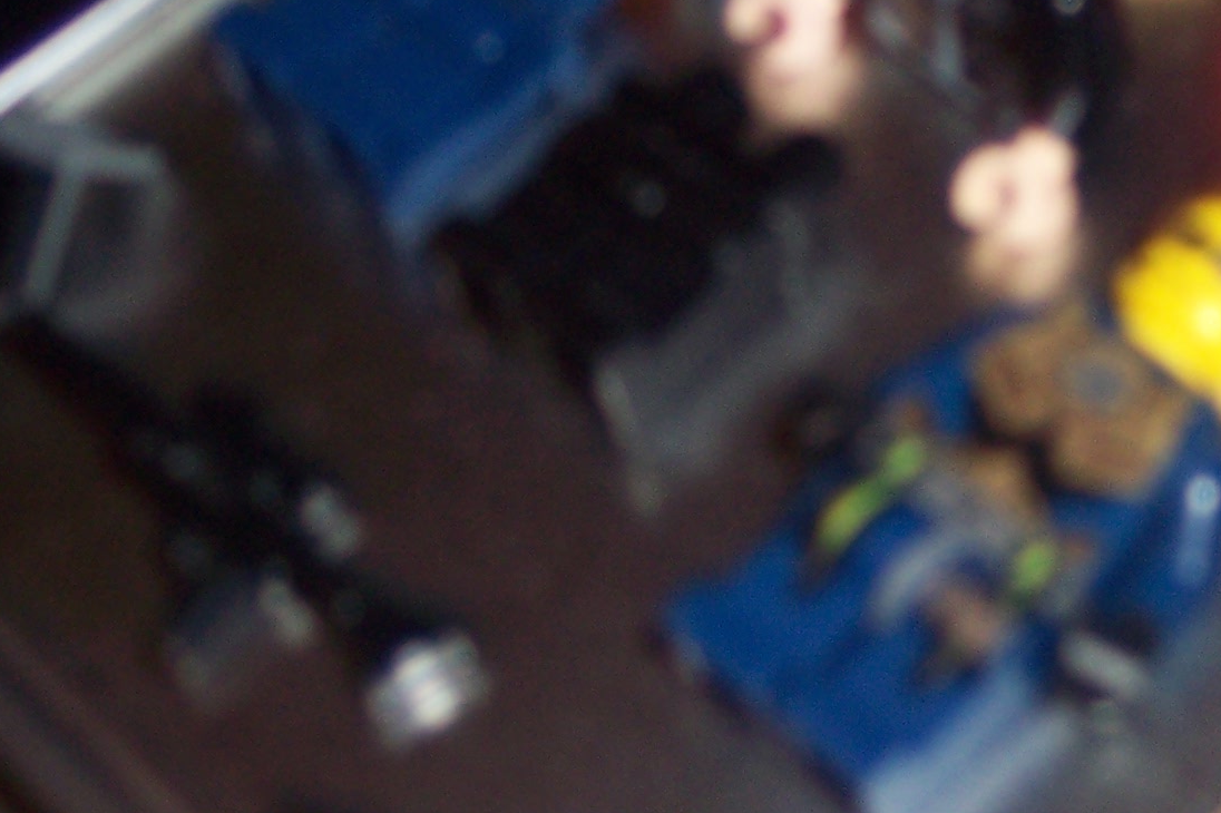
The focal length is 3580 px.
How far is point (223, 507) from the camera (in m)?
0.210
